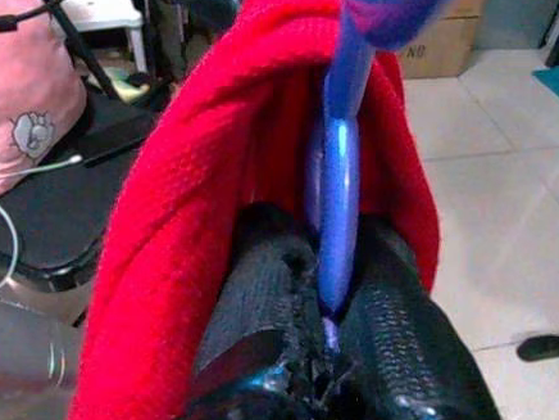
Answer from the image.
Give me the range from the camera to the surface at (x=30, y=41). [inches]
27.9 inches.
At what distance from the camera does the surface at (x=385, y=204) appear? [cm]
9.5 centimetres.
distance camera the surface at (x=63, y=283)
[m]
0.699 metres.
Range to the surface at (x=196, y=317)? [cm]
7.8 centimetres.
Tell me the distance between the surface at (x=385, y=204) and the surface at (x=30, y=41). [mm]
756 millimetres.
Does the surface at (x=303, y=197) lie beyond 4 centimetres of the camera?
Yes.
